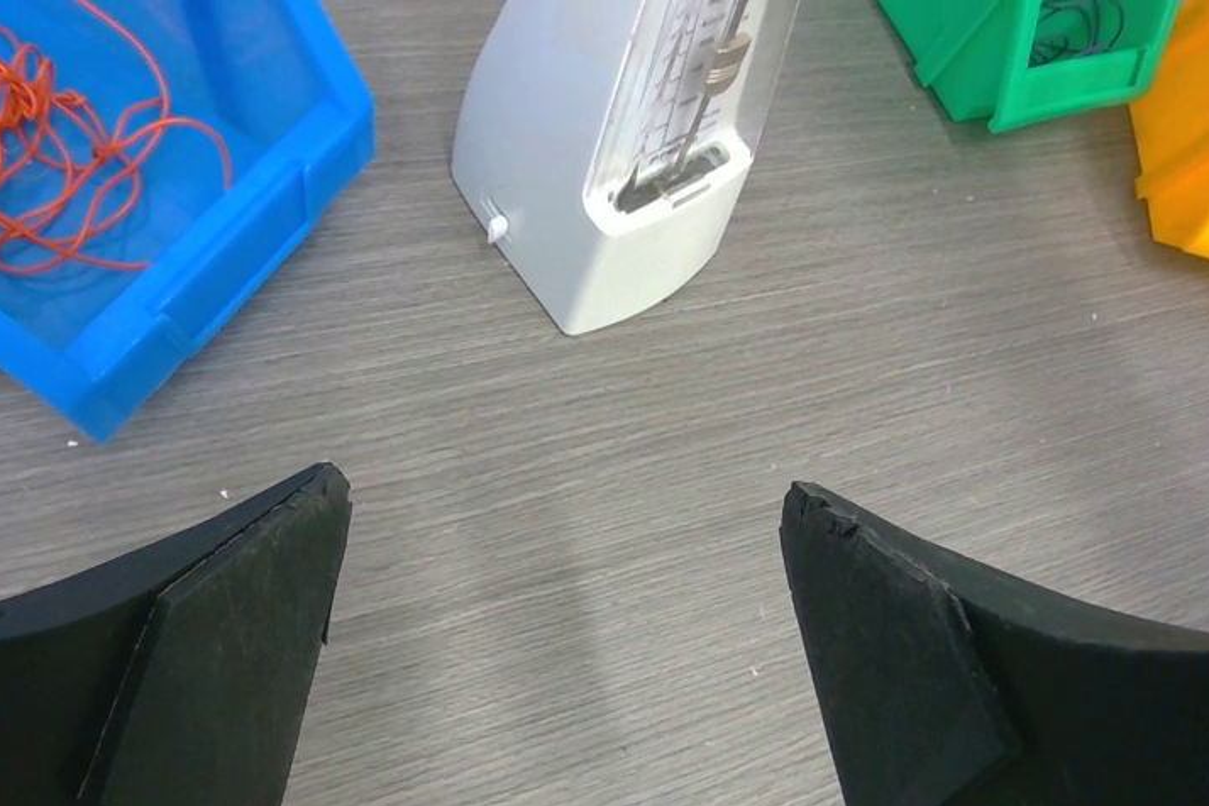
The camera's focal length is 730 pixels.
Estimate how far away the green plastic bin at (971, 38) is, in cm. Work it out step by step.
Physical span ~ 12.8 cm
Edge pixels: (915, 66), (1157, 66)
Span in the image = 1157 - 915 = 242 px
Depth = focal length * physical span / span in the image = 730 * 12.8 / 242 = 38.6 cm
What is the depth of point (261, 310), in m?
0.291
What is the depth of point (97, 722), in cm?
7.1
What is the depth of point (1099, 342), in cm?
38.3
